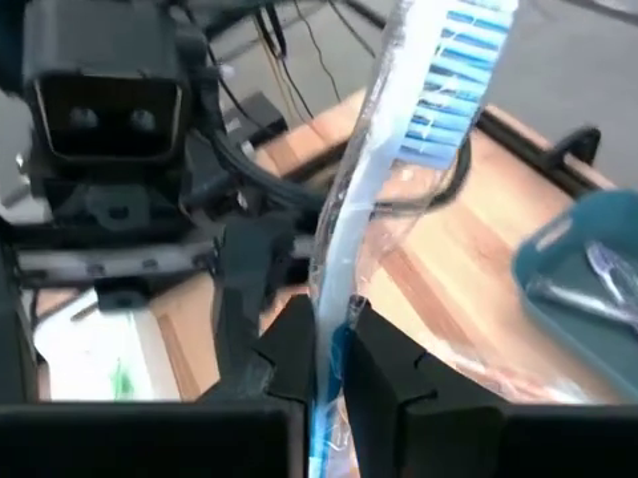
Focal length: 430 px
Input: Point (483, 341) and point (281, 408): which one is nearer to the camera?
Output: point (281, 408)
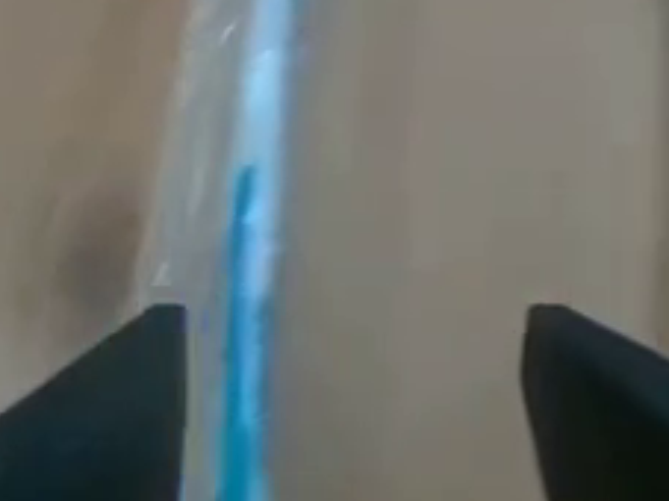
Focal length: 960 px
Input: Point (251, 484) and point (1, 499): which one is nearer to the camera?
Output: point (1, 499)
